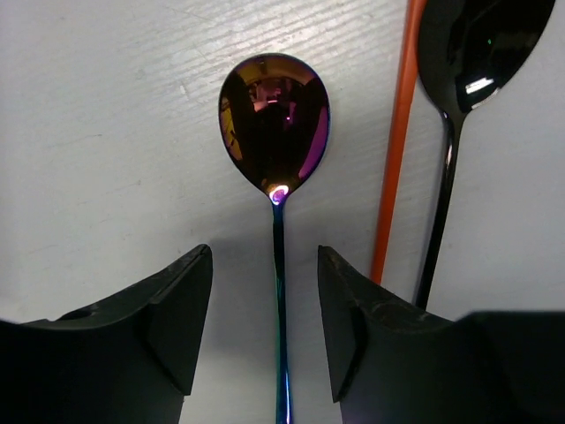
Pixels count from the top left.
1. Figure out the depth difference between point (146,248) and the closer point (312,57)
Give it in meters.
Depth difference is 0.031m.
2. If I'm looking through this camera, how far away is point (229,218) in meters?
Its depth is about 0.151m.
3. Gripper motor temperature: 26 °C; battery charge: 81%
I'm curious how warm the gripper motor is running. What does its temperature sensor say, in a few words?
It reads 26 °C.
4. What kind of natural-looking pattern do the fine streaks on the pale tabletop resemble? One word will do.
Woodgrain
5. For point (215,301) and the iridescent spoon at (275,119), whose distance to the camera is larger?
I think point (215,301).
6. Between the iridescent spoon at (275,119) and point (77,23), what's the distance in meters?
Best guess: 0.089m.
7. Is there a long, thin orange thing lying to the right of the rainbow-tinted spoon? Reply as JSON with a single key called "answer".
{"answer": "yes"}
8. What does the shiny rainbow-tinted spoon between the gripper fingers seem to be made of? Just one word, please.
Metal
